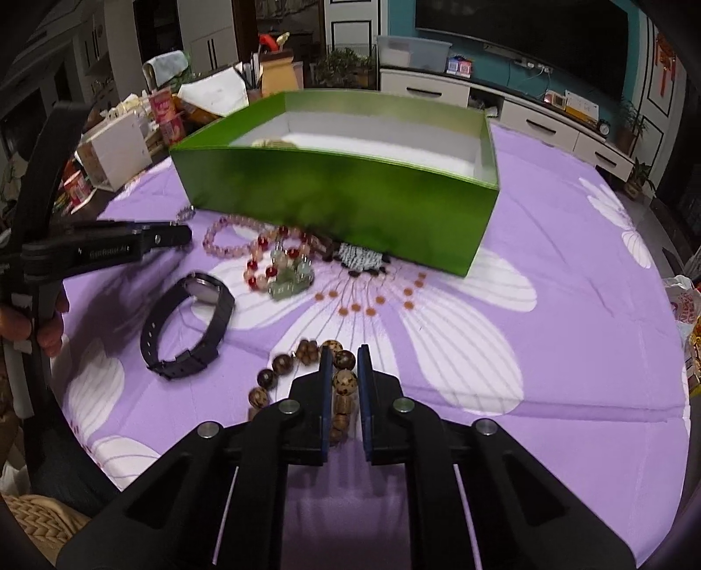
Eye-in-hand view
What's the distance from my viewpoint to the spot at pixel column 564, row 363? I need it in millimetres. About 132 mm
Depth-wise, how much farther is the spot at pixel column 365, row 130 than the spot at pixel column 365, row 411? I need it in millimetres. About 244 mm
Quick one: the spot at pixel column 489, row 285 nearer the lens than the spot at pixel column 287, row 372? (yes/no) No
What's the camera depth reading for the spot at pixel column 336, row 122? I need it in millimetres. About 322 mm
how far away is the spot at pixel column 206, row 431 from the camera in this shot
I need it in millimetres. About 59 mm
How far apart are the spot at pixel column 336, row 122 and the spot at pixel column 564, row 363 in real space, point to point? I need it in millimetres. About 372 mm
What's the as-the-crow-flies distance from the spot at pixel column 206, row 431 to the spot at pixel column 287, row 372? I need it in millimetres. About 83 mm
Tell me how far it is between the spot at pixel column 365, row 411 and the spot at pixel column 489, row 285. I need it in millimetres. About 146 mm
